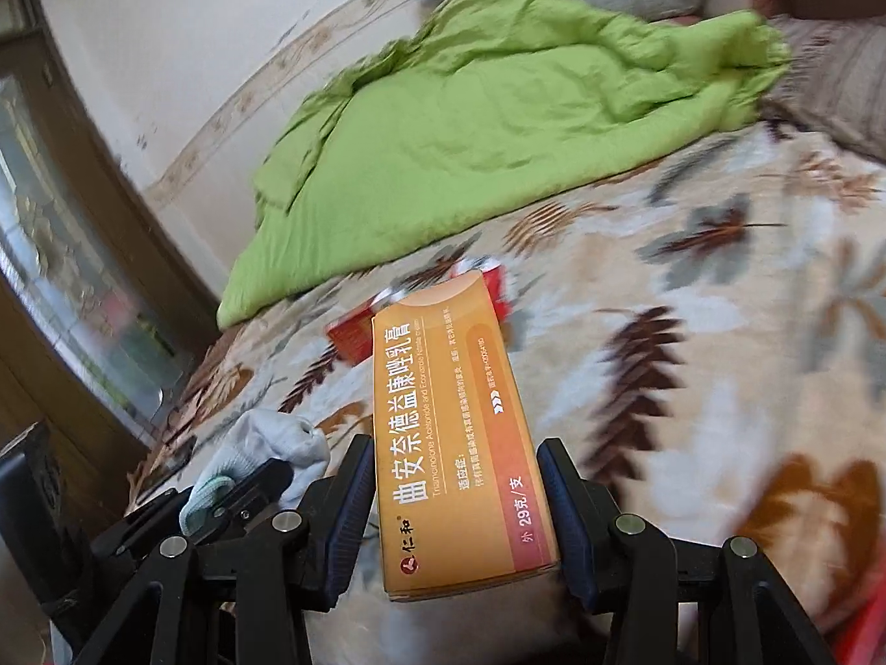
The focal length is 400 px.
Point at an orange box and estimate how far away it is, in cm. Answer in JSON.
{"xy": [463, 510], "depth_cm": 9.1}
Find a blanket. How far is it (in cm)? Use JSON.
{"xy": [521, 94], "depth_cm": 59.6}
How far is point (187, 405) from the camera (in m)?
0.667
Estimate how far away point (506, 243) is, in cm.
49.4
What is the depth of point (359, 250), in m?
0.676
